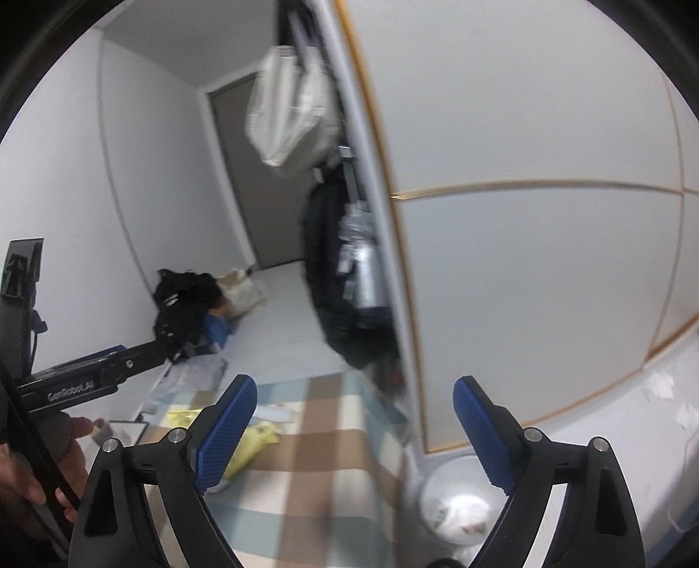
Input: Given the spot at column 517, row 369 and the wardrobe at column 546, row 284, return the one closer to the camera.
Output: wardrobe at column 546, row 284
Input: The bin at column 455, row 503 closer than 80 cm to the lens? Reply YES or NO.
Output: YES
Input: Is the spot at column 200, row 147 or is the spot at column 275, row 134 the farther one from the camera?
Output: spot at column 200, row 147
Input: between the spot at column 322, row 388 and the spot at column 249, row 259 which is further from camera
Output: spot at column 249, row 259
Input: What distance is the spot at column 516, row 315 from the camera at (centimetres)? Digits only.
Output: 36.8
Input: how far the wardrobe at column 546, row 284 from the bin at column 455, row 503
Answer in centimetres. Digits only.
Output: 44.5
